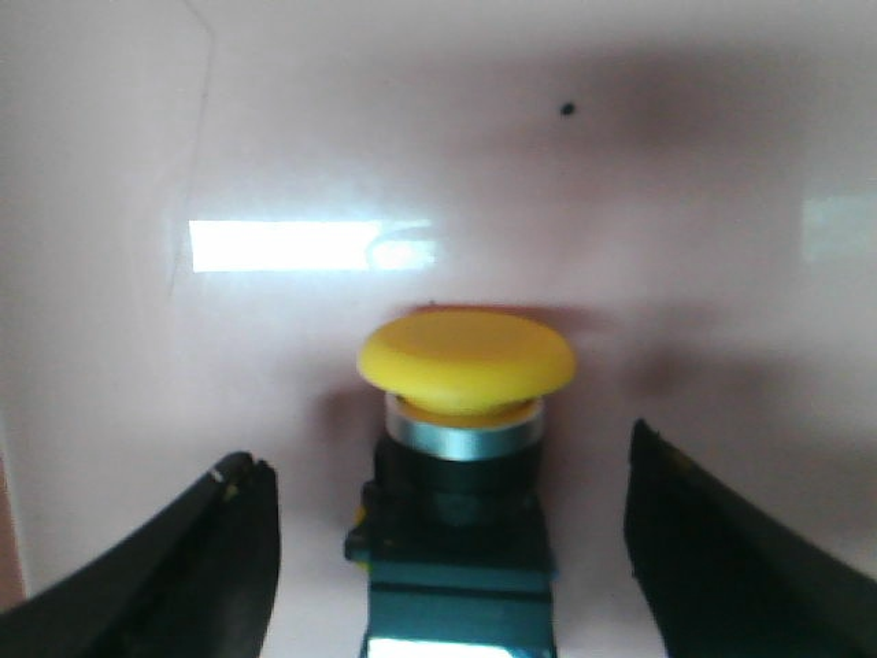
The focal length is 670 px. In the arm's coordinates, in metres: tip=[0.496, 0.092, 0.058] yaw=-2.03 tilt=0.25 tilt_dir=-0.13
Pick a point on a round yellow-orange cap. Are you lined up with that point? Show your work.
Round yellow-orange cap: at (455, 362)
Where the gripper would land: (451, 498)
Offset right in the picture ≈ 0.001 m
Offset up in the picture ≈ 0.024 m
Picture right, in the arm's axes = (cos(yaw), sin(yaw)) = (cos(-2.03), sin(-2.03)) = (-0.443, -0.896)
Picture up, in the arm's axes = (-sin(yaw), cos(yaw)) = (0.896, -0.443)
Move = offset right * picture right + offset up * picture up = 0.001 * (-0.443, -0.896) + 0.024 * (0.896, -0.443) = (0.021, -0.012) m
New position = tip + move = (0.496, 0.092) + (0.021, -0.012) = (0.517, 0.080) m
Length of the move = sqrt(0.021^2 + (-0.012)^2) = 0.024 m
Lined up (within 0.02 m)? 0.024 >= 0.02, so no
